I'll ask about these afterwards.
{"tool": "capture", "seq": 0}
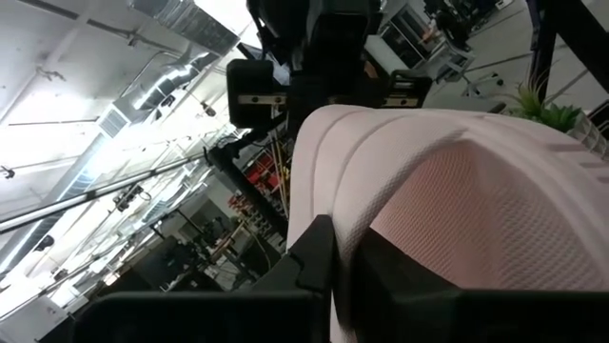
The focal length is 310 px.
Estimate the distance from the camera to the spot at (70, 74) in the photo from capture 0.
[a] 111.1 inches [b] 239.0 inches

[a] 111.1 inches

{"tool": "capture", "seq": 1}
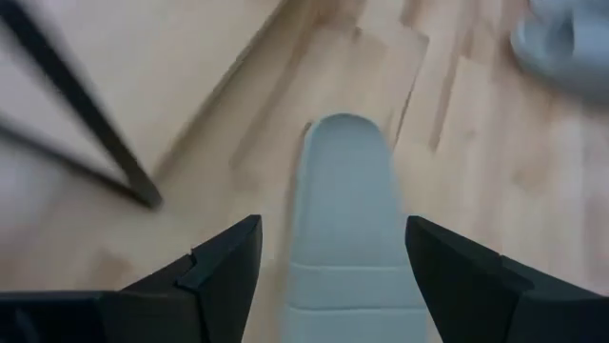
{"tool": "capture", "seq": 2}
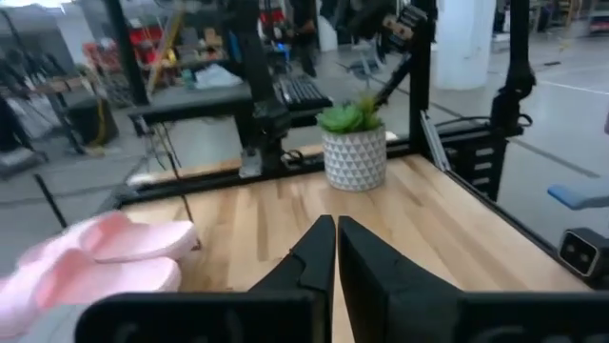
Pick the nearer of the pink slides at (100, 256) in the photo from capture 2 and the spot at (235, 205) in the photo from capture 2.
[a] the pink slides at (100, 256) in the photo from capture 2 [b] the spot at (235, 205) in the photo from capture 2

[a] the pink slides at (100, 256) in the photo from capture 2

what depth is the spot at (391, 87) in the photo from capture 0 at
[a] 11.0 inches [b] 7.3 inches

[a] 11.0 inches

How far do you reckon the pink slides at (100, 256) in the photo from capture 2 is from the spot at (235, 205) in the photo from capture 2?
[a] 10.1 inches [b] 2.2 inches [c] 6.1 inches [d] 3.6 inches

[a] 10.1 inches

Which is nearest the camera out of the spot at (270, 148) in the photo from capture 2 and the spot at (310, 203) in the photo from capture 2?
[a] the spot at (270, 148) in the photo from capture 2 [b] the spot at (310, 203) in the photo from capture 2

[b] the spot at (310, 203) in the photo from capture 2

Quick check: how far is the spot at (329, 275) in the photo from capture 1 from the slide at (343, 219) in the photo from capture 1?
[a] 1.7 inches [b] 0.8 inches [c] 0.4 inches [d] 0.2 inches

[a] 1.7 inches

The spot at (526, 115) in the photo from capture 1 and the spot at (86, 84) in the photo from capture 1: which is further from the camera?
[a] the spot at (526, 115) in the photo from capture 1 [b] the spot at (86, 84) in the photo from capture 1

[a] the spot at (526, 115) in the photo from capture 1

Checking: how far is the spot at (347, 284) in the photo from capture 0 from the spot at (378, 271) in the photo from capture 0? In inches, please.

0.8 inches

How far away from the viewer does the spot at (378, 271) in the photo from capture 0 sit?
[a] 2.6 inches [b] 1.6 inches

[a] 2.6 inches

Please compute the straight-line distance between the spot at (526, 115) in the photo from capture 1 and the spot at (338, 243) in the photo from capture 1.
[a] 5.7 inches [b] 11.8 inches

[b] 11.8 inches

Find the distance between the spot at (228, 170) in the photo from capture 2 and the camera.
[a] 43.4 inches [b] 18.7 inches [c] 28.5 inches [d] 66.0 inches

[c] 28.5 inches

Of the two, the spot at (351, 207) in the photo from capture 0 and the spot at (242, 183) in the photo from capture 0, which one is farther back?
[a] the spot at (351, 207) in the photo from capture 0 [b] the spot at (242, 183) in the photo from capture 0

[b] the spot at (242, 183) in the photo from capture 0

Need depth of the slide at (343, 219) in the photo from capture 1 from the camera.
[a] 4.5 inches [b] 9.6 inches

[b] 9.6 inches

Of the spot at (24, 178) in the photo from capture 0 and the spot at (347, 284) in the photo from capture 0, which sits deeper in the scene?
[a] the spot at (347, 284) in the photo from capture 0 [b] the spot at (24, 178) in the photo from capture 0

[b] the spot at (24, 178) in the photo from capture 0

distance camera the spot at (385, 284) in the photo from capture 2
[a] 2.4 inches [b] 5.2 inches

[a] 2.4 inches

